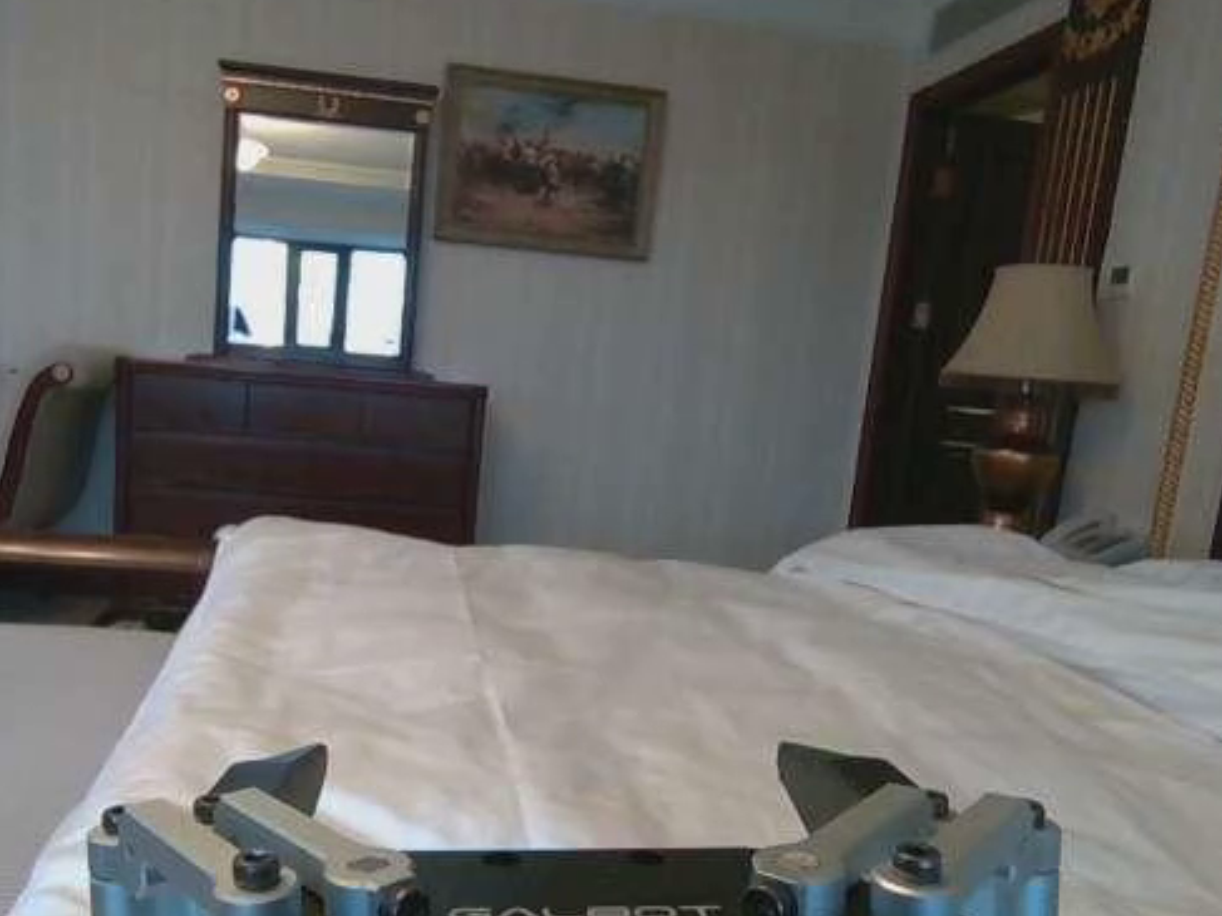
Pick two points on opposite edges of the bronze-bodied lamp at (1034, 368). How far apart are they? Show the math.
Actual size ≈ 57.1 cm
Edges: (977, 473), (1090, 268)
Size in pixels = √((1090 − 977)² + (473 − 268)²) = 234 px
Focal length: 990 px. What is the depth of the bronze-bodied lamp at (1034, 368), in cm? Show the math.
Distance from the camera = focal length × actual size ÷ size in pixels = 990 × 57.1 ÷ 234 = 241.6 cm
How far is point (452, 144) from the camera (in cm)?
349.7
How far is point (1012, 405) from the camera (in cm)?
267.6
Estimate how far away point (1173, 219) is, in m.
2.447
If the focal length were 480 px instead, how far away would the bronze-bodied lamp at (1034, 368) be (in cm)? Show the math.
Distance from the camera = focal length × actual size ÷ size in pixels = 480 × 57.1 ÷ 234 = 117.1 cm
